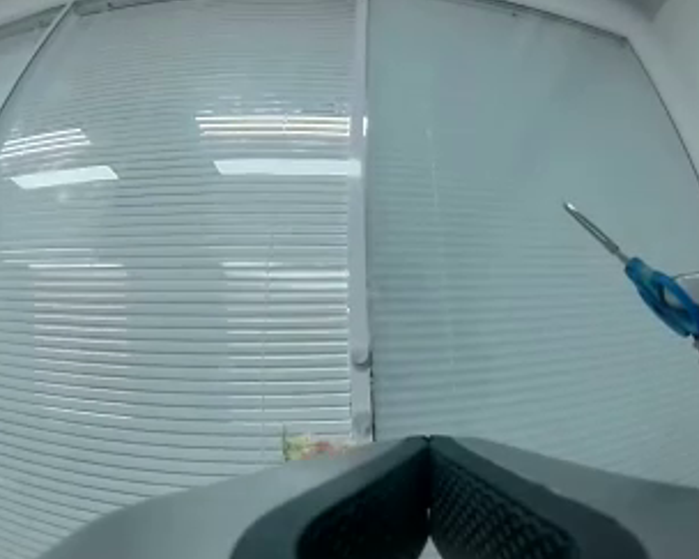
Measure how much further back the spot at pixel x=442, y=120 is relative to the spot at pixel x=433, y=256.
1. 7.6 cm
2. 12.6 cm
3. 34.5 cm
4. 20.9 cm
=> 2. 12.6 cm
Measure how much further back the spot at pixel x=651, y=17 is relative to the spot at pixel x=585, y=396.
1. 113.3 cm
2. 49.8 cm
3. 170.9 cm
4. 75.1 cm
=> 2. 49.8 cm
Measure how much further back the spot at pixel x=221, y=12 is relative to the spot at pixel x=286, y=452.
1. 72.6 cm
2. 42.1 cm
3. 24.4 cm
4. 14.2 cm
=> 2. 42.1 cm
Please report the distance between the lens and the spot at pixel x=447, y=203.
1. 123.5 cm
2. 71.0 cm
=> 2. 71.0 cm
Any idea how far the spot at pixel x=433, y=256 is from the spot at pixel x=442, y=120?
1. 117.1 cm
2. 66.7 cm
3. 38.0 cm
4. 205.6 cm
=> 3. 38.0 cm
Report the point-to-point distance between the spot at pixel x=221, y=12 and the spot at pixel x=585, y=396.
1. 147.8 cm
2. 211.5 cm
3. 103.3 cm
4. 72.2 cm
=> 1. 147.8 cm
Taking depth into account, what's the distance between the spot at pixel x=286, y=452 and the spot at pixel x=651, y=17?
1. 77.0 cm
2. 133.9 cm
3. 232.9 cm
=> 3. 232.9 cm
